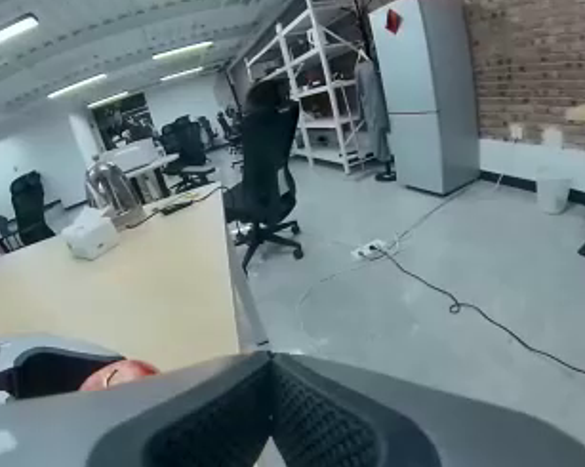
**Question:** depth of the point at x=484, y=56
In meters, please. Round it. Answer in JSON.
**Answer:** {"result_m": 1.8}

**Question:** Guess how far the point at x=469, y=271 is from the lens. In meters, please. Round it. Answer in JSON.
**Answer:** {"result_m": 1.4}

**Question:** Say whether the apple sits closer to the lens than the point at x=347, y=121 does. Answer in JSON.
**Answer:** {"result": true}

